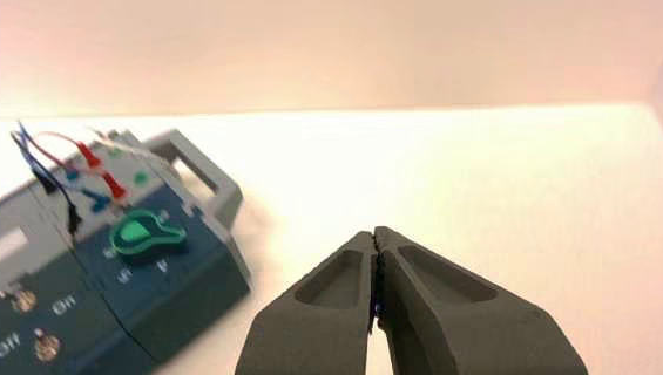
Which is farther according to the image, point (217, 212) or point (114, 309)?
point (217, 212)

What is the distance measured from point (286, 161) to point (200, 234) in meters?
0.182

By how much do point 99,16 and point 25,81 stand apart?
0.549 ft

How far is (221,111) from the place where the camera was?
25.61 inches

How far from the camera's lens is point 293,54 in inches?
22.38

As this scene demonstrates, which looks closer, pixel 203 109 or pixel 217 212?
pixel 217 212

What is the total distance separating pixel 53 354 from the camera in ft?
1.264

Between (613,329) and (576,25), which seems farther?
(576,25)

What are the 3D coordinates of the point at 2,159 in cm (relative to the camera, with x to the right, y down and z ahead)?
(-42.5, -3.6, 65.4)

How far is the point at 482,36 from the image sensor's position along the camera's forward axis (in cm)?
52.7

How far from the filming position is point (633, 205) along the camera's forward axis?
19.47 inches

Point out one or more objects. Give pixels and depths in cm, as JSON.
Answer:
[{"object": "box", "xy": [52, 301], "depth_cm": 41.4}]

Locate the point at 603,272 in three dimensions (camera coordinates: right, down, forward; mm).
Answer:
(252, 79, 458)

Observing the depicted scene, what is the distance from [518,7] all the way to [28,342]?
53.2cm

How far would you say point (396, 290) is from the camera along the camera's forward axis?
11.3cm

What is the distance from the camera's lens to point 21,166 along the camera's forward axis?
641mm

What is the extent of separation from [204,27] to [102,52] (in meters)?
0.139

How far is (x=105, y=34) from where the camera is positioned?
0.572 m
